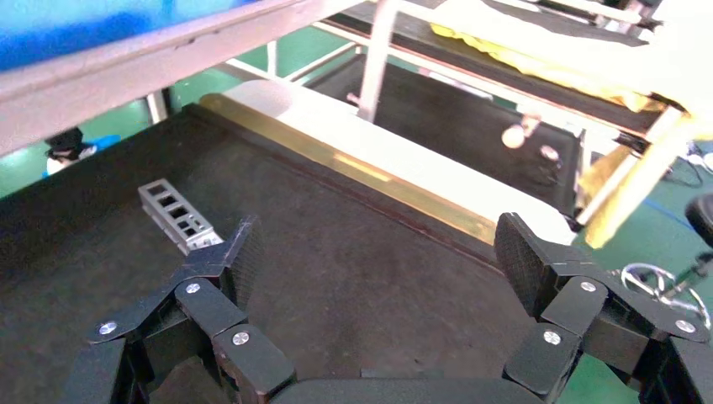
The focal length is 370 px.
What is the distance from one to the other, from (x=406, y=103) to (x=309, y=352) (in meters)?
1.28

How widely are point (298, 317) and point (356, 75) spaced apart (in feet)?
4.43

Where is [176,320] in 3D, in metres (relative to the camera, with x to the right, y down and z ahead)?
(-0.050, 0.031, 0.100)

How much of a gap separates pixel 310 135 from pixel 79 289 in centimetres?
30.9

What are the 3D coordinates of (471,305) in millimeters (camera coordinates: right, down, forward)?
(111, 97, 355)

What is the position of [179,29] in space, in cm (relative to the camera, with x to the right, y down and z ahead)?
(-12.9, -12.9, 26.4)

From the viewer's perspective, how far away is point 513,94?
87.6cm

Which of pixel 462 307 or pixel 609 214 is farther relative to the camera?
pixel 609 214

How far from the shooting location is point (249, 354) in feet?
0.27

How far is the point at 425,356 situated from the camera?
0.31 metres

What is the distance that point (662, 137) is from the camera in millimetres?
786

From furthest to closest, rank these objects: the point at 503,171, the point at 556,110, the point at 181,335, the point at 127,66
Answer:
the point at 503,171
the point at 556,110
the point at 127,66
the point at 181,335

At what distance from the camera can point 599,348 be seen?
0.337 feet

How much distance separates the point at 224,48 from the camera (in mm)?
313

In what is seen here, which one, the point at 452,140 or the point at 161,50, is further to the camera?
the point at 452,140

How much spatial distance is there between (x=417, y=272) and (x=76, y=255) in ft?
0.99

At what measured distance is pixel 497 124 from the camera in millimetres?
1423

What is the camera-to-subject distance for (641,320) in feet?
0.31

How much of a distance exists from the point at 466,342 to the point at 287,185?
0.24m

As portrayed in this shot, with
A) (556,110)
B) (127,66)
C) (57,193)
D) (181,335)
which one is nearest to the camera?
(181,335)

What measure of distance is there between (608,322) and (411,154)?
471 millimetres

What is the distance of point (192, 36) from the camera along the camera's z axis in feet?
0.88

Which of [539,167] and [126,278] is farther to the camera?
[539,167]
